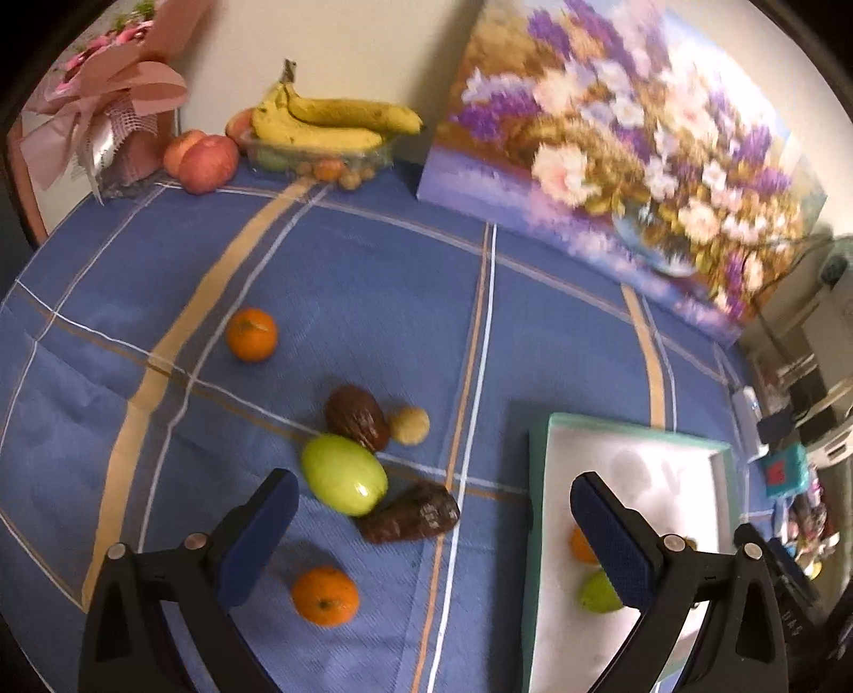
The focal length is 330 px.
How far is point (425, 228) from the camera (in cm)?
31.5
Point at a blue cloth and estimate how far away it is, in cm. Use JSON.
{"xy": [374, 282], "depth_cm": 26.2}
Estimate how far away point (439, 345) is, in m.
0.250
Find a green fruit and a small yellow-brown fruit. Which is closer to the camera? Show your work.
Green fruit: pixel (596, 595), depth ≈ 15.9 cm
Small yellow-brown fruit: pixel (410, 424), depth ≈ 19.7 cm
Compare the depths: 15.9 < 19.7
Answer: green fruit
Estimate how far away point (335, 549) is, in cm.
16.6
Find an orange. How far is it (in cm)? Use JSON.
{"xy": [324, 595], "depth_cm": 13.1}
